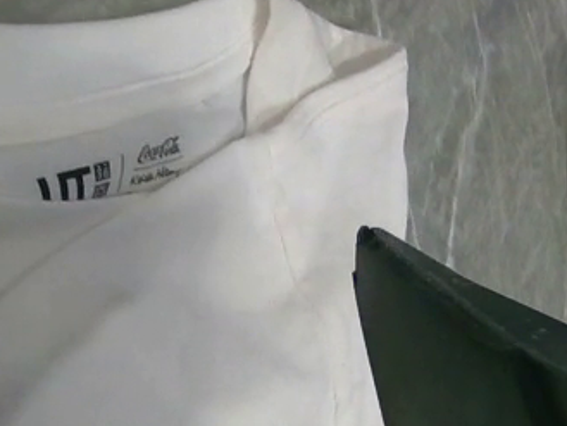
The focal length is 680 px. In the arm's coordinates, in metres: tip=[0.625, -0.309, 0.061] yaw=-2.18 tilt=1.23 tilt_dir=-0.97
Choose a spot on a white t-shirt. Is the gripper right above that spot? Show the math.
White t-shirt: pixel (166, 178)
Going straight down, the gripper lands at: (62, 245)
Error right in the picture ≈ 0.034 m
Error up in the picture ≈ 0.021 m
Picture right, in the arm's axes = (cos(yaw), sin(yaw)) = (cos(-2.18), sin(-2.18)) = (-0.572, -0.820)
Picture up, in the arm's axes = (-sin(yaw), cos(yaw)) = (0.820, -0.572)
Move = error right · picture right + error up · picture up = 0.034 · (-0.572, -0.820) + 0.021 · (0.820, -0.572) = (-0.002, -0.040) m
Goal = tip + move = (0.625, -0.309) + (-0.002, -0.040) = (0.623, -0.349) m
Distance to move = √((-0.002)² + (-0.040)²) = 0.040 m
Lined up (within 0.02 m)? 0.040 ≥ 0.02, so no
